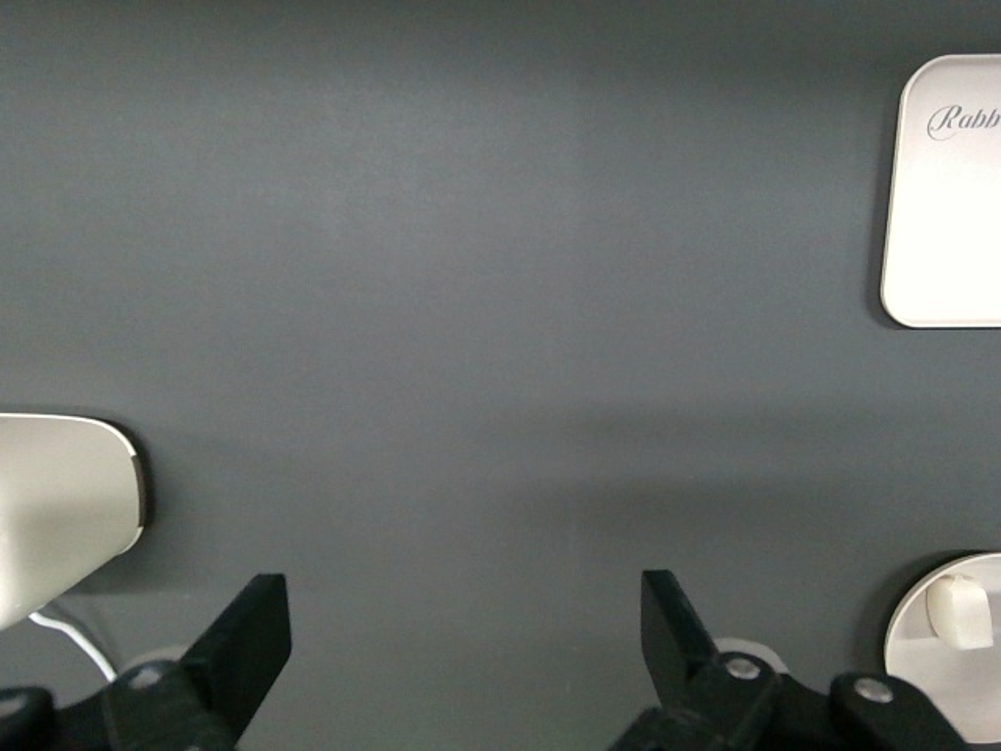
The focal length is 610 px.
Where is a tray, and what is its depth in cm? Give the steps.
Location: (945, 205)
Endpoints: (940, 57), (940, 327)
Apparent size = 327 − 57 = 270 px
Physical size ≈ 22.4 cm
Depth = focal length × physical size / apparent size = 610 × 22.4 / 270 = 50.6 cm
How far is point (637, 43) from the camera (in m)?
0.50
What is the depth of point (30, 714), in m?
0.10
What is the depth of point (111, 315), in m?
0.54
